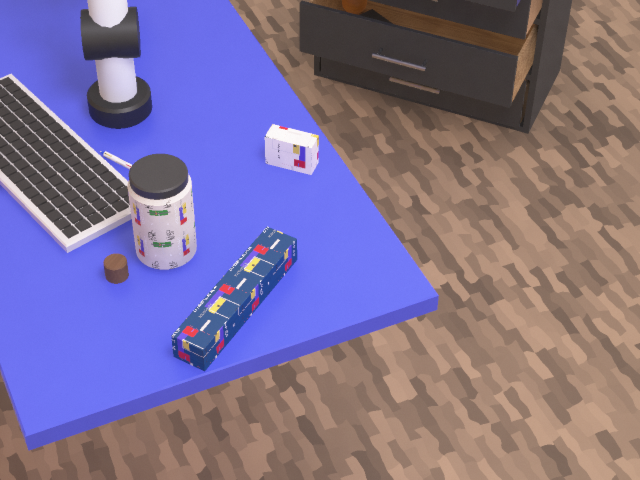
> How far from the camera would you say the keyboard at (56, 171) is?
[A] 300 cm
[B] 170 cm
[B] 170 cm
> If you stretched a string from the point at (317, 349) straight to the keyboard at (56, 171), how long would it be?
[A] 45 cm
[B] 21 cm
[A] 45 cm
> What's the camera's distance to the point at (93, 146)?
[A] 176 cm
[B] 118 cm
[A] 176 cm
> Along the viewing direction, how far away is the cylinder at (116, 268)?
[A] 156 cm
[B] 72 cm
[C] 337 cm
[D] 730 cm
[A] 156 cm
> Checking: how far is the box at (234, 299) from my camera right now?
[A] 82 cm
[B] 510 cm
[C] 277 cm
[D] 151 cm
[D] 151 cm
> I'd like the distance from the camera to the point at (28, 129).
[A] 88 cm
[B] 176 cm
[B] 176 cm
> In this picture, how far from the camera is the point at (246, 292)?
[A] 152 cm
[B] 214 cm
[A] 152 cm
